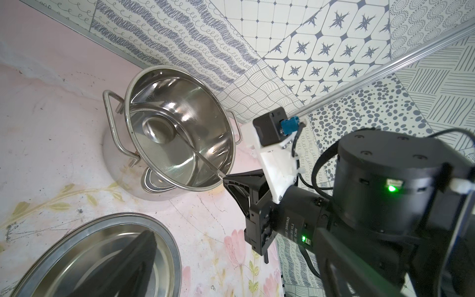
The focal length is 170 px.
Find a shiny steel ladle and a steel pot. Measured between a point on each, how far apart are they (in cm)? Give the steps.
Shiny steel ladle: at (160, 131), depth: about 48.2 cm
Steel pot: at (167, 96), depth: about 45.2 cm
Difference in the image plane: about 9.2 cm
Depth difference = 48.2 - 45.2 = 3.0 cm
Distance = sqrt(difference in the image plane^2 + depth difference^2) = sqrt(9.2^2 + 3.0^2) = 9.7 cm
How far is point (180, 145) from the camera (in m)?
0.516
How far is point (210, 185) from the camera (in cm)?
33.1
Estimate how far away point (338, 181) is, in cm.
14.0
